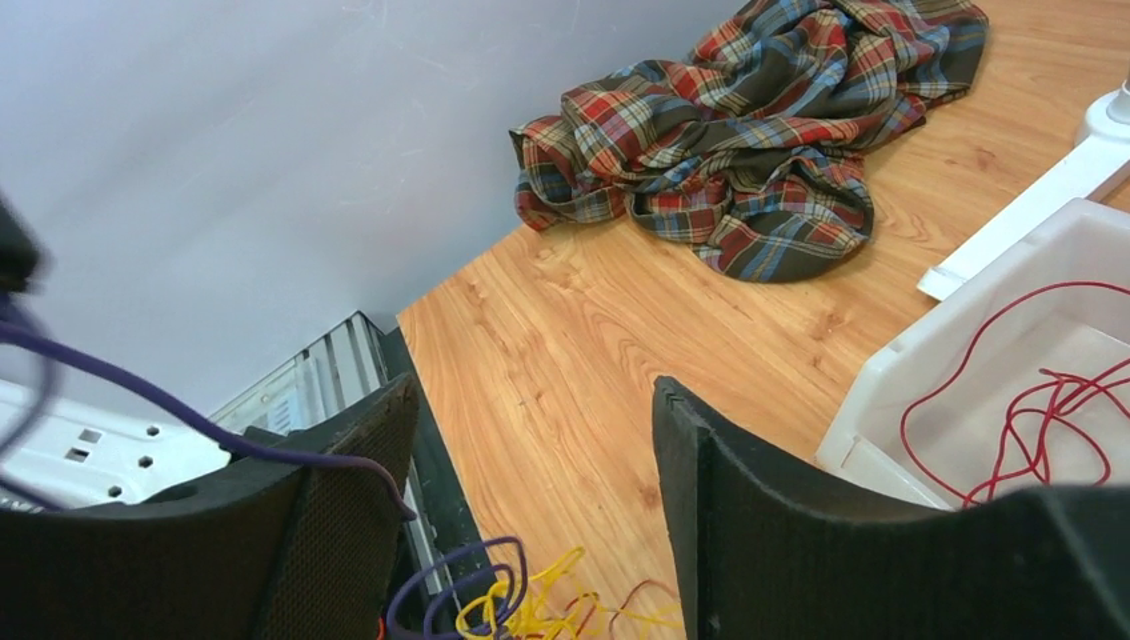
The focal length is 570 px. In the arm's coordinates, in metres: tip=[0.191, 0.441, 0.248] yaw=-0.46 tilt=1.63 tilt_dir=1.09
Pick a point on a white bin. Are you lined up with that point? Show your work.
White bin: at (1065, 332)
Where the gripper would land if lowered vertically: (725, 633)
Gap right in the picture ≈ 0.219 m
Gap up in the picture ≈ 0.128 m
Picture right, in the arm's axes = (cos(yaw), sin(yaw)) = (cos(-0.46), sin(-0.46)) = (0.896, -0.444)
Picture up, in the arm's axes = (-sin(yaw), cos(yaw)) = (0.444, 0.896)
Move = gap right × picture right + gap up × picture up = 0.219 × (0.896, -0.444) + 0.128 × (0.444, 0.896) = (0.253, 0.017) m
Goal = tip + move = (0.191, 0.441) + (0.253, 0.017) = (0.444, 0.458) m
Length of the move = √(0.253² + 0.017²) = 0.254 m
Lined up (within 0.02 m)? 0.254 ≥ 0.02, so no
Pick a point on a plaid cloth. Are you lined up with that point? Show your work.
Plaid cloth: at (712, 146)
Where the gripper would land if lowered vertically: (725, 633)
Gap right in the picture ≈ 0.069 m (as if seen from straight overhead; perspective puts the point's pixel left of the landing spot)
Gap up in the picture ≈ 0.324 m
Picture right, in the arm's axes = (cos(yaw), sin(yaw)) = (cos(-0.46), sin(-0.46)) = (0.896, -0.444)
Picture up, in the arm's axes = (-sin(yaw), cos(yaw)) = (0.444, 0.896)
Move = gap right × picture right + gap up × picture up = 0.069 × (0.896, -0.444) + 0.324 × (0.444, 0.896) = (0.206, 0.260) m
Goal = tip + move = (0.191, 0.441) + (0.206, 0.260) = (0.397, 0.701) m
Length of the move = √(0.206² + 0.260²) = 0.332 m
Lined up (within 0.02 m)? 0.332 ≥ 0.02, so no
